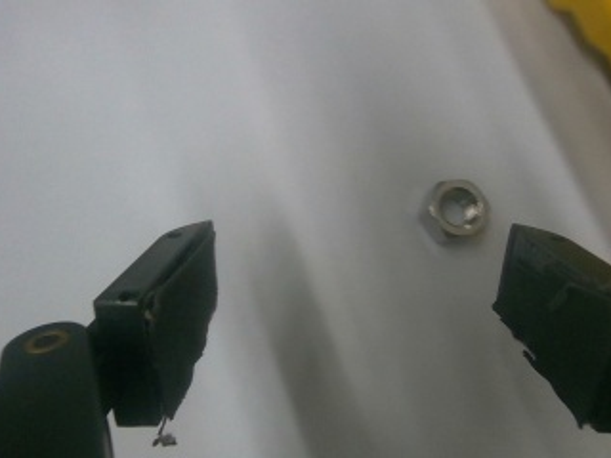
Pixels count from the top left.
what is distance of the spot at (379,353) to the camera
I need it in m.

~0.14 metres

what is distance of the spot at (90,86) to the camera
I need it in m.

~0.16 metres

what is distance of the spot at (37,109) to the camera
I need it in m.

~0.16 metres

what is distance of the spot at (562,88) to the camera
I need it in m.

~0.17 metres

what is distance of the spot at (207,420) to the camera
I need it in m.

~0.14 metres

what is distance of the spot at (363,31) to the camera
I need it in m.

~0.17 metres

